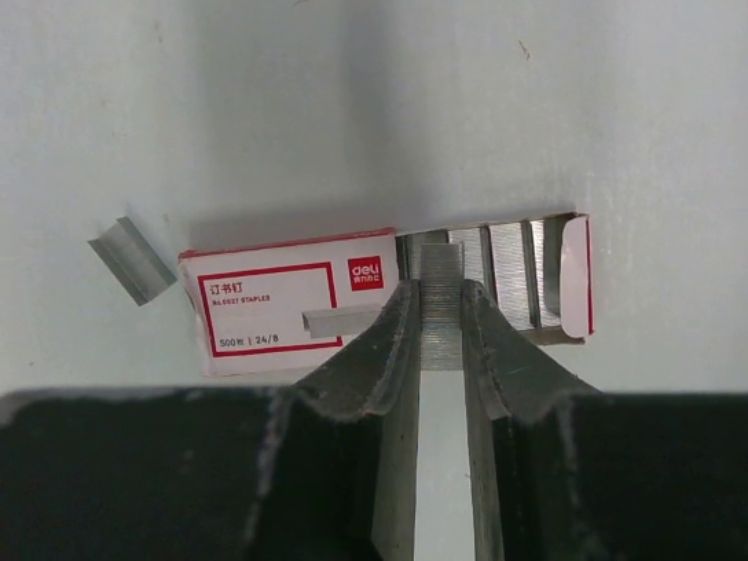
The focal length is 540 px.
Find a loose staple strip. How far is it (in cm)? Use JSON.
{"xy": [131, 259], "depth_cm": 17.8}
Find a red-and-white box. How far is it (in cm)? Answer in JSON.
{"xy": [290, 300], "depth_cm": 16.9}
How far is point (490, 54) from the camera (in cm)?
16.8
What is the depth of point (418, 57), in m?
0.168
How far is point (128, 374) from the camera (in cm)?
18.4
